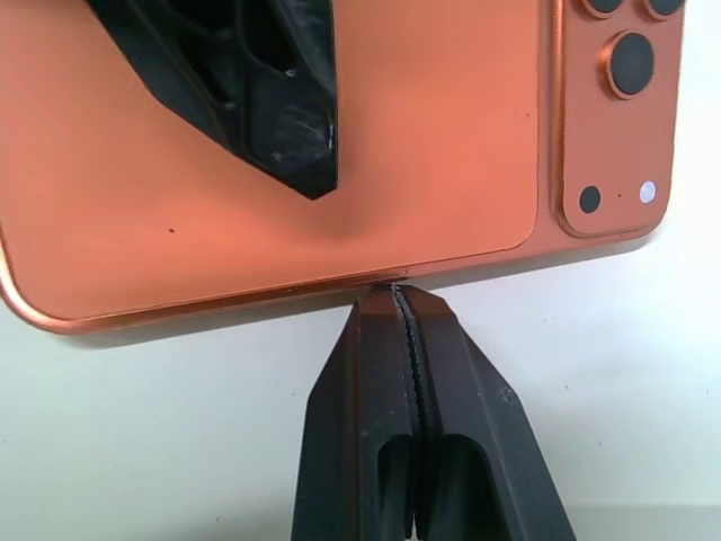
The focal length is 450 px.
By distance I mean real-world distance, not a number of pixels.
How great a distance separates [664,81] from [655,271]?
0.054m

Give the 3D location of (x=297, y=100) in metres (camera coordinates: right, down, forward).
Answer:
(-0.008, -0.025, 0.065)

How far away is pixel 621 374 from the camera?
0.403 ft

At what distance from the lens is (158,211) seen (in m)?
0.083

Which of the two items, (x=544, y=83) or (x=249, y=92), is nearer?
(x=249, y=92)

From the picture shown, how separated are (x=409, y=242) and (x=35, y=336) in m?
0.076

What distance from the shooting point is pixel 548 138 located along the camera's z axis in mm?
113

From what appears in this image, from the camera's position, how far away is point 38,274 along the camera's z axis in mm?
79

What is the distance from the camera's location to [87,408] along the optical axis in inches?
3.40

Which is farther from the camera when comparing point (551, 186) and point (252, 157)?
point (551, 186)

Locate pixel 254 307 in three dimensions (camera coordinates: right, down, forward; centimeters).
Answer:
(-2.1, 0.8, 9.3)

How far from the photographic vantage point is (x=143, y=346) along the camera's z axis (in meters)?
0.089

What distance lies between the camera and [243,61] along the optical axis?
0.061 m

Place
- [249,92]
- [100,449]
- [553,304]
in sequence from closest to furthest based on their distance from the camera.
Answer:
1. [249,92]
2. [100,449]
3. [553,304]

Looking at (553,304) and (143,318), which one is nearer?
(143,318)

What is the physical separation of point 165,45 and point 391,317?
0.175 ft

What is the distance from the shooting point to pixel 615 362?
0.403 feet

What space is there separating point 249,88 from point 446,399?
52mm

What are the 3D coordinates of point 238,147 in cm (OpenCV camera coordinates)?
(-1.8, -1.9, 6.8)

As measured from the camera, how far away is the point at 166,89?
6.6 centimetres

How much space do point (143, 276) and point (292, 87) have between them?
47 millimetres

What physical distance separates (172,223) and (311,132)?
0.034 metres

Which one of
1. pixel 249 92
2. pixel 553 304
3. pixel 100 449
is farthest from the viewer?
pixel 553 304
